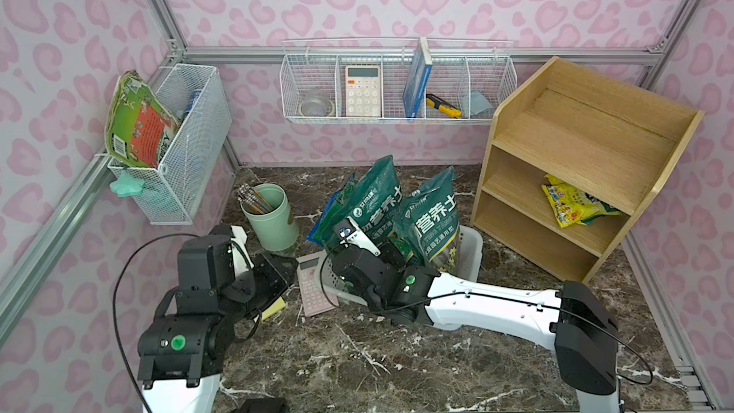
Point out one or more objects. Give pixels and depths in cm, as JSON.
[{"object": "wooden shelf unit", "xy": [575, 157], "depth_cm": 79.5}, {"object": "mint green pen cup", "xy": [278, 230], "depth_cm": 97.4}, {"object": "yellow fertilizer packet", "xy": [571, 206], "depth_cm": 86.4}, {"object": "coloured pencils in cup", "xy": [255, 201], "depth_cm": 93.1}]
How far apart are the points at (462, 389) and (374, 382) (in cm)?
18.6
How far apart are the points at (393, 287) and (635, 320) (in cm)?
64.8
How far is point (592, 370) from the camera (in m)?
0.452
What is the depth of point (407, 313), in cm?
56.6
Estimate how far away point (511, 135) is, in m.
0.841
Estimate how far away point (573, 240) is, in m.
0.853
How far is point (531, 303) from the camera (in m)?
0.495
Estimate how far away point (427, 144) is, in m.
1.217
